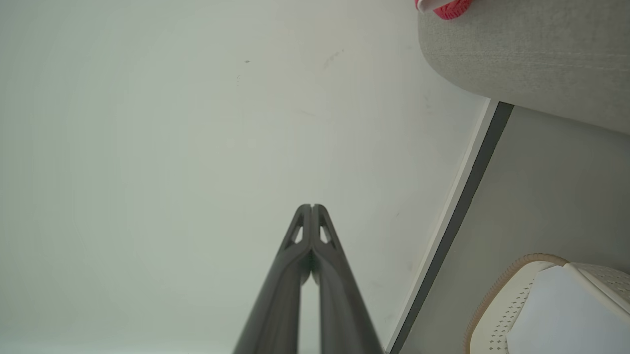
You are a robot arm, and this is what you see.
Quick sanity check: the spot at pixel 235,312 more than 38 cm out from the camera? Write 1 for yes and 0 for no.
1
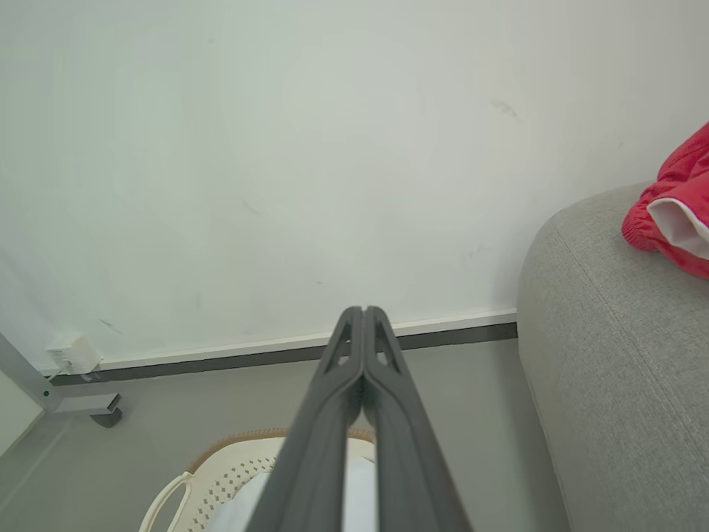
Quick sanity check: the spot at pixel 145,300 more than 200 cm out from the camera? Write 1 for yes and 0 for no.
0
